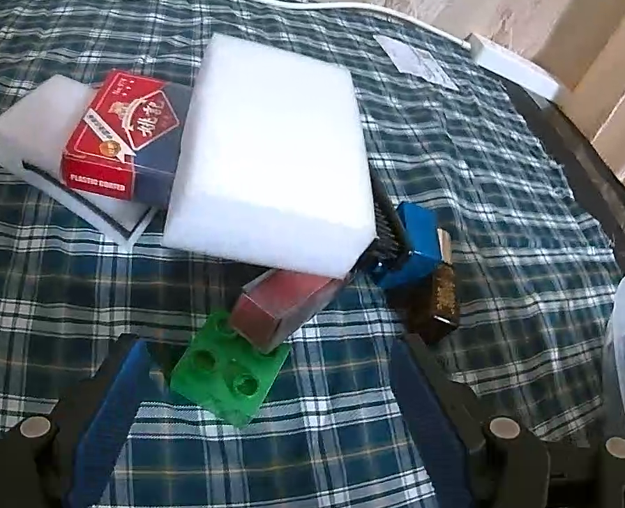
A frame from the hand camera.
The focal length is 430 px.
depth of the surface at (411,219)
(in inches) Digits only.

7.9

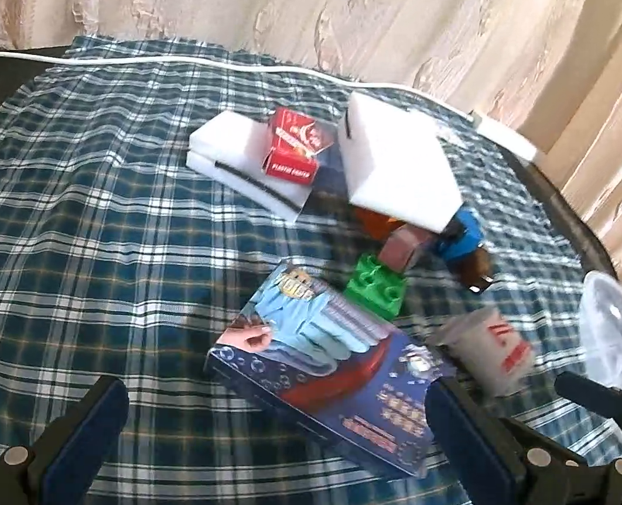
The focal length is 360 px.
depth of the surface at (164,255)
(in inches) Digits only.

7.1

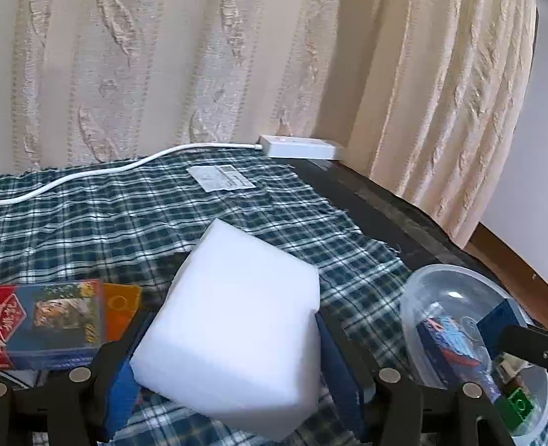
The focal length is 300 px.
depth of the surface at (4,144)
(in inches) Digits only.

11.1

